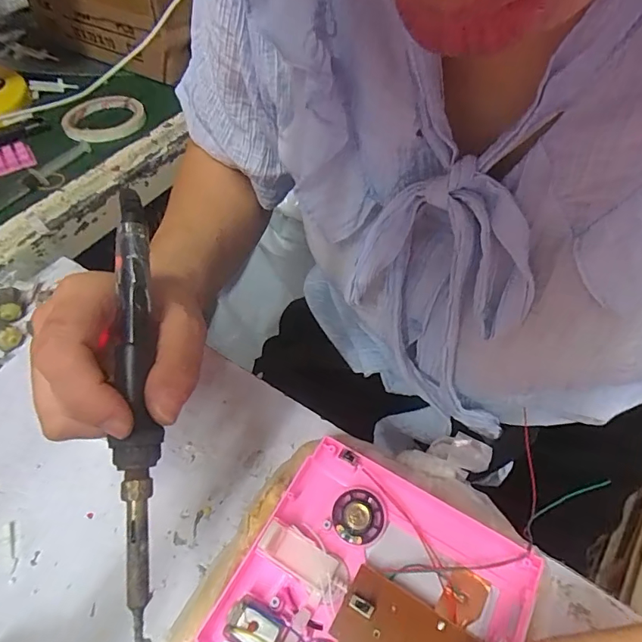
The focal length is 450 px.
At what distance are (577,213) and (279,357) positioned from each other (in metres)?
0.362

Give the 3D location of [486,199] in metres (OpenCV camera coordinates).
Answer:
(0.079, -0.058, 0.215)

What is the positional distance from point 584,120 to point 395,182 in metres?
0.090

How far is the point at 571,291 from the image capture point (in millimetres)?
218

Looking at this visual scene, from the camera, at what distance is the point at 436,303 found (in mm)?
267

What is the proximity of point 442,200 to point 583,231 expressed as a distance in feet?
0.208

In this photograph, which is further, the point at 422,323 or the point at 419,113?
the point at 422,323

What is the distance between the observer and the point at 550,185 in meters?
0.198

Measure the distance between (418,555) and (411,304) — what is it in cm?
14.1

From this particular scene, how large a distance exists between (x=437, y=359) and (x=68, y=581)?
264mm

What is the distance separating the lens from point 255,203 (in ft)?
1.296

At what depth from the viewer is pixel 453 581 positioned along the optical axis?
0.776ft

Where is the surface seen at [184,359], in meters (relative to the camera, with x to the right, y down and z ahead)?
(-0.063, 0.018, 0.209)

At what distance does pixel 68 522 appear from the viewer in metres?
0.292

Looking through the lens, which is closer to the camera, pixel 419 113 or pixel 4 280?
pixel 419 113

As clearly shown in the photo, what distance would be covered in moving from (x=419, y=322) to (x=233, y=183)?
20.5 centimetres

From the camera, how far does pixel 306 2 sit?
20.5cm

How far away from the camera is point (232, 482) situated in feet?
1.005

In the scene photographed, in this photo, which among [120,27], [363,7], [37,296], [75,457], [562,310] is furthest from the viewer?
[120,27]

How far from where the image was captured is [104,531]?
0.944ft

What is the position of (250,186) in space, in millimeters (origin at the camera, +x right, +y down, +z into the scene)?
(-61, -116, 391)

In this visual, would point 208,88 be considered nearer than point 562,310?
No

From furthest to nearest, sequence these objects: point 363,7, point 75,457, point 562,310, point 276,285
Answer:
point 276,285, point 75,457, point 562,310, point 363,7
